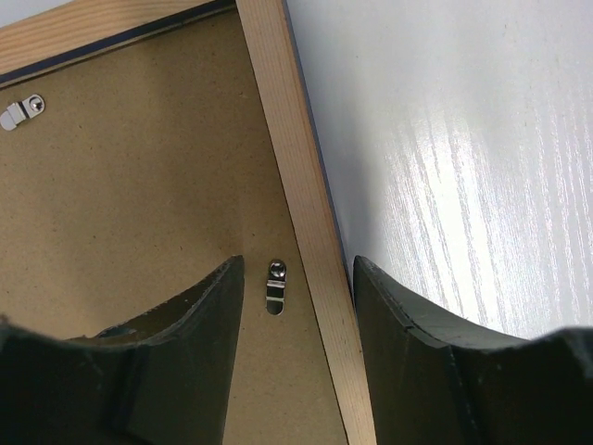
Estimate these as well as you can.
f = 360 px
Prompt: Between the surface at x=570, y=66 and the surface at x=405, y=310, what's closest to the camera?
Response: I'd say the surface at x=405, y=310.

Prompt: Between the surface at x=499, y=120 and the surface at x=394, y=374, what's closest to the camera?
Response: I'd say the surface at x=394, y=374.

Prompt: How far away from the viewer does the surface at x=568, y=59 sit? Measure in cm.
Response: Estimated at 13.1 cm.

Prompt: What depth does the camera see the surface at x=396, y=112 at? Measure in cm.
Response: Its depth is about 14.2 cm.

